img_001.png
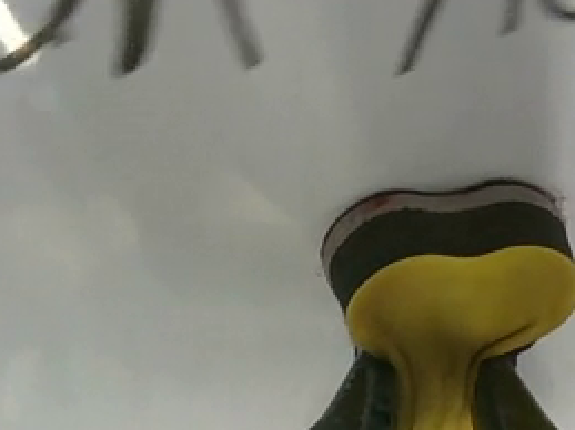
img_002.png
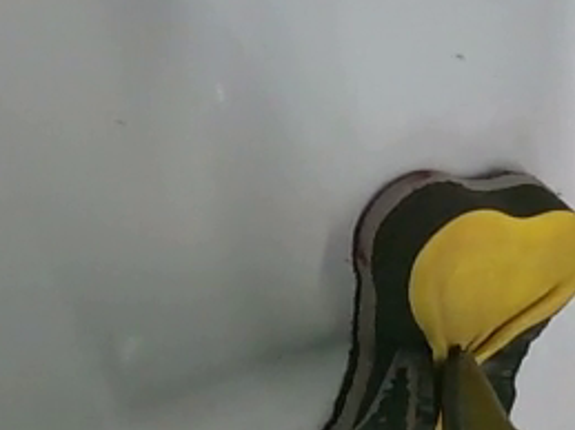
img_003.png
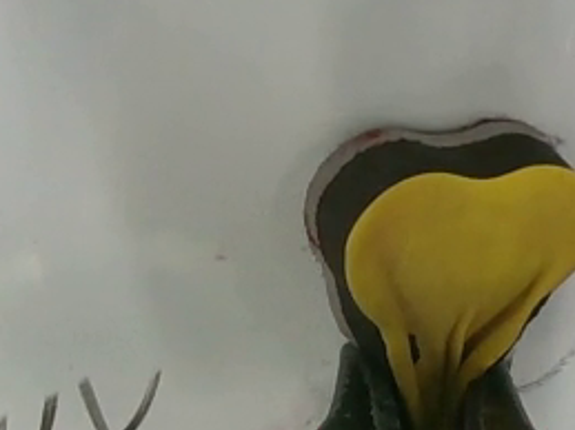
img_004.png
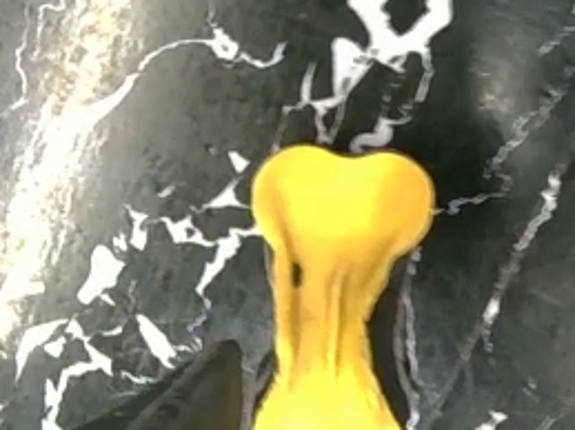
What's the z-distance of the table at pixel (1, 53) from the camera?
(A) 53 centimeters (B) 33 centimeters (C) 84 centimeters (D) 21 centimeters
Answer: D
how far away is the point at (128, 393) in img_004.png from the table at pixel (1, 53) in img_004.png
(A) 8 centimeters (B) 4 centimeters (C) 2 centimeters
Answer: A
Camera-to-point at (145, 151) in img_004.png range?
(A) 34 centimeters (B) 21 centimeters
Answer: B
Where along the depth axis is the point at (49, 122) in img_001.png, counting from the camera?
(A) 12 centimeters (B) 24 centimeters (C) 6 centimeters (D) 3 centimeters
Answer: A
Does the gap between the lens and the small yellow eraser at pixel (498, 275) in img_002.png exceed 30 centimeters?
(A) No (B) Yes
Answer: A
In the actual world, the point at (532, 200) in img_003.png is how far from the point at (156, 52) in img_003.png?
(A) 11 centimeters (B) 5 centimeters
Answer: B
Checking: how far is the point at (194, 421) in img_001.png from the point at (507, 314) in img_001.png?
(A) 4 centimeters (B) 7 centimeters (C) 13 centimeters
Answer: B
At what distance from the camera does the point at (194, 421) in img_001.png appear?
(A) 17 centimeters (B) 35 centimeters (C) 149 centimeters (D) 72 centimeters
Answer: A
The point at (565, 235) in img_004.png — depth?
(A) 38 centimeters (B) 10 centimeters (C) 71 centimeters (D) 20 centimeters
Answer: D
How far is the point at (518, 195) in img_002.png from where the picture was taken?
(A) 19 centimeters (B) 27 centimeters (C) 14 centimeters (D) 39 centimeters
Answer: C
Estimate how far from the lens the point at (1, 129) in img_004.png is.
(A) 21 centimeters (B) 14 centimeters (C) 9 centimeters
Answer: A
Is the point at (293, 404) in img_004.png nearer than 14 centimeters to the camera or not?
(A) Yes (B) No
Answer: B
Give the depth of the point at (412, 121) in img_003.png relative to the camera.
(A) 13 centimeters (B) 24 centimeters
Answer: A
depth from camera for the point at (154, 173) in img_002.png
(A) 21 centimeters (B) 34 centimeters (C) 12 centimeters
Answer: C
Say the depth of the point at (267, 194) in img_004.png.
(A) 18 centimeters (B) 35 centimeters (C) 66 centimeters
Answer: A
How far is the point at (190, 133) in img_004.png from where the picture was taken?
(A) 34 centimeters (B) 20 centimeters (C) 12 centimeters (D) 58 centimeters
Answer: B
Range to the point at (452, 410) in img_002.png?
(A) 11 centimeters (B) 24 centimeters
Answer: A
